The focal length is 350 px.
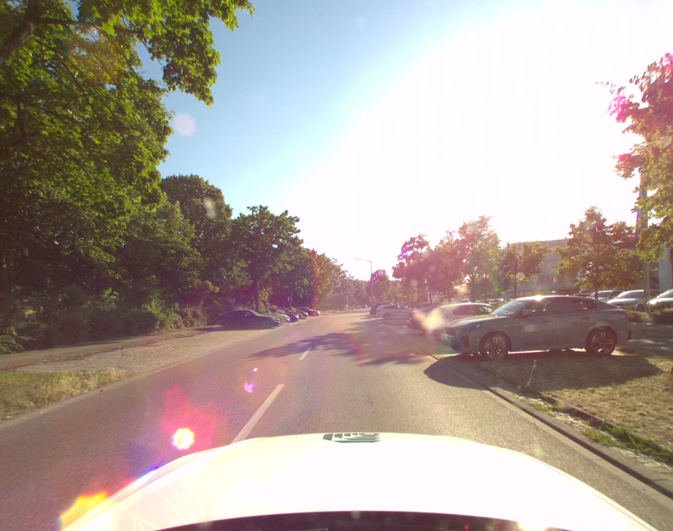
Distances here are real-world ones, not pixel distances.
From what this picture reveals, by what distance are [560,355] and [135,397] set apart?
32.3 feet

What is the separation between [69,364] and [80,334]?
6847mm

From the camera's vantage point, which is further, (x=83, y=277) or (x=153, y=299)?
(x=83, y=277)

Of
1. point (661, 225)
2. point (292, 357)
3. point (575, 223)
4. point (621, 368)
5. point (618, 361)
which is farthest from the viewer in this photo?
point (575, 223)

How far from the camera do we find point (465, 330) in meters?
8.53

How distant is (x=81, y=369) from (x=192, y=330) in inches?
616

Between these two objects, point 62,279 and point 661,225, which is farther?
point 62,279

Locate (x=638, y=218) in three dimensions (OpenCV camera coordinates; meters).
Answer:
(4.51, -0.69, 5.13)

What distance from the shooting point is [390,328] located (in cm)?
2103

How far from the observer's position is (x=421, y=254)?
82.5 feet

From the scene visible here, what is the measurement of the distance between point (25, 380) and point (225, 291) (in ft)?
99.9

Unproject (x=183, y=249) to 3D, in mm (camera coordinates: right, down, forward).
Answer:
(-12062, -1133, 28023)

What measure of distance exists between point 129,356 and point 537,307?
13.4 meters

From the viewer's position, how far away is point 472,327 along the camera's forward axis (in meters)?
8.59

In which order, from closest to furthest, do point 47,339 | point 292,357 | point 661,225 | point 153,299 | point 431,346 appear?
1. point 661,225
2. point 292,357
3. point 431,346
4. point 47,339
5. point 153,299

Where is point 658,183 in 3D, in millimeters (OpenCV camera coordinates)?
(5089, -1265, 5478)

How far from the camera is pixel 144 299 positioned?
23.4m

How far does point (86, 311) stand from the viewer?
17601 millimetres

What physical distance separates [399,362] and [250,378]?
3.82 meters

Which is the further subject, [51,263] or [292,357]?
[51,263]

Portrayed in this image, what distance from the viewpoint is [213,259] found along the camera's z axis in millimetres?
35231

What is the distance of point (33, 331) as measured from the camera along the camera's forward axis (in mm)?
13755

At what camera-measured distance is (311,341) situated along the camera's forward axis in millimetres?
15047
